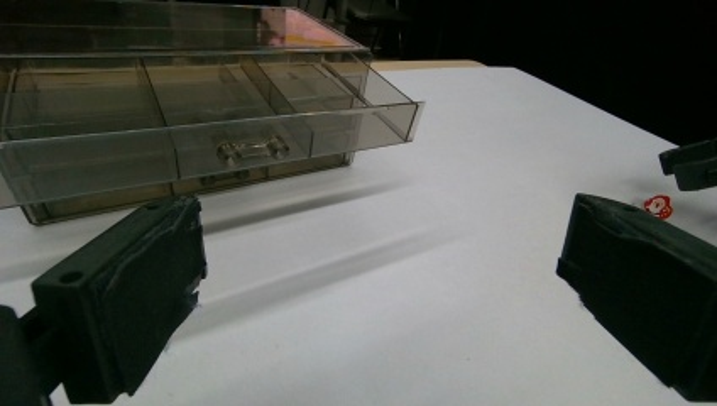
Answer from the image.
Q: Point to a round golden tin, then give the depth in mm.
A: This photo doesn't show any round golden tin.
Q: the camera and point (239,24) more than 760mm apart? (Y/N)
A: N
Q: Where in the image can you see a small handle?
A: (251,151)
